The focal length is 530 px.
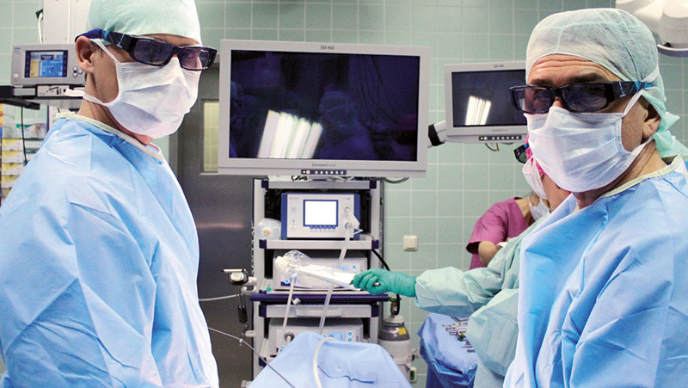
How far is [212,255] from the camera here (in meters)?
3.64

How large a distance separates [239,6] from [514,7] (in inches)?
73.0

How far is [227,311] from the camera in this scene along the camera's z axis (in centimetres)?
368

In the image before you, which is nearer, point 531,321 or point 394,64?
point 531,321

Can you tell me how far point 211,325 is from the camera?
3.70 meters

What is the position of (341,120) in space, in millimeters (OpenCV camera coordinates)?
(-9, -292, 2133)

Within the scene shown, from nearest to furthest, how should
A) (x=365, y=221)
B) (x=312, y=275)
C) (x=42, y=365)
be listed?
1. (x=42, y=365)
2. (x=312, y=275)
3. (x=365, y=221)

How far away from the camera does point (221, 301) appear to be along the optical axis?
366 centimetres

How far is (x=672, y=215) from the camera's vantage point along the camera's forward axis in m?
0.86

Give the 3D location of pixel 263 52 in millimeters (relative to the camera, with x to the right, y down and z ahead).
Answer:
(-312, -551, 2070)

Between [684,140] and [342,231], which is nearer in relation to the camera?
[342,231]

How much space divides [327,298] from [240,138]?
2.34ft

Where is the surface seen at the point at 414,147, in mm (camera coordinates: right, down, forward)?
(288, -188, 2162)

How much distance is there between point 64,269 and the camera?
2.52ft

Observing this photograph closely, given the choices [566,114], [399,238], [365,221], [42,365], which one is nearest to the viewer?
[42,365]

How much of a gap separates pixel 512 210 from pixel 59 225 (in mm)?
2439

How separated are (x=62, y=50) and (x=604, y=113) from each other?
175 centimetres

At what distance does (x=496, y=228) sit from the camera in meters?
2.79

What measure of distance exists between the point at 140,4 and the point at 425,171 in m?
1.41

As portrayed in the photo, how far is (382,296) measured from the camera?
6.95 ft

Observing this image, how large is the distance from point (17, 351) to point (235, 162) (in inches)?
55.0

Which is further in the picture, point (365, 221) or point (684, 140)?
point (684, 140)

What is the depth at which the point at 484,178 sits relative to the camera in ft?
11.8
